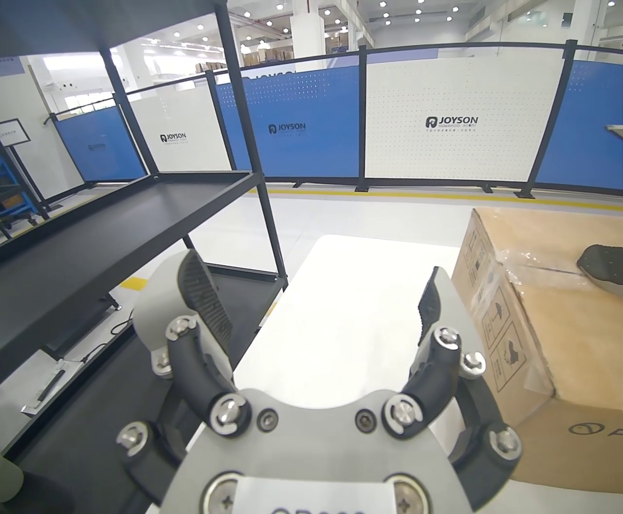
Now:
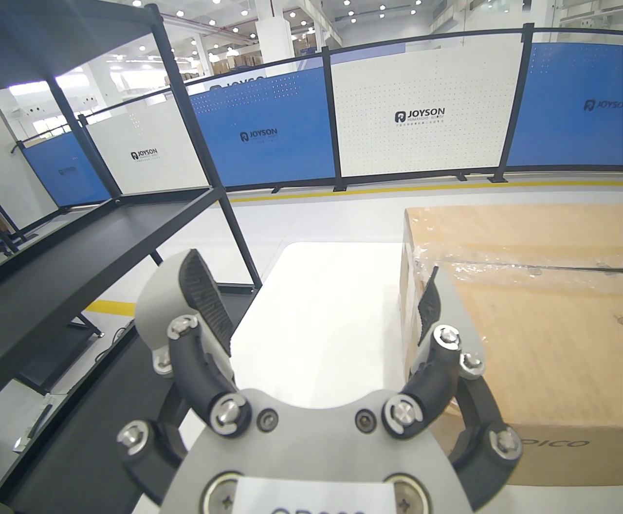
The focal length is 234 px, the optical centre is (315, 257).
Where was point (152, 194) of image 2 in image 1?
[191, 174]
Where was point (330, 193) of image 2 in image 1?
[352, 193]
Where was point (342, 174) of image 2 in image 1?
[366, 175]
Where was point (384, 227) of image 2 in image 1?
[405, 231]
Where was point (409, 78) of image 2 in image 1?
[444, 83]
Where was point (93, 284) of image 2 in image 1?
[143, 254]
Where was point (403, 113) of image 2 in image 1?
[434, 118]
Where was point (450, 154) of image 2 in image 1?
[478, 164]
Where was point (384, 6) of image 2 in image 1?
[420, 10]
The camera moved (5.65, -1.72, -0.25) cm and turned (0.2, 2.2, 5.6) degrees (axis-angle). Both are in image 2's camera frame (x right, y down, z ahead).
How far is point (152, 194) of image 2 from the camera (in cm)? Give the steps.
Match in image 1: (191, 174)
Lens distortion: too large to triangulate
Depth ≈ 59.6 cm
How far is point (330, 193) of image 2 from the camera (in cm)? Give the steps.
Match in image 1: (352, 193)
Lens distortion: small
Corrected for the turn = (352, 193) rotated by (-0.2, -2.2, -5.6) degrees = (336, 191)
Shift in x = 336 - 330 = 6 px, too small to triangulate
Depth ≈ 227.6 cm
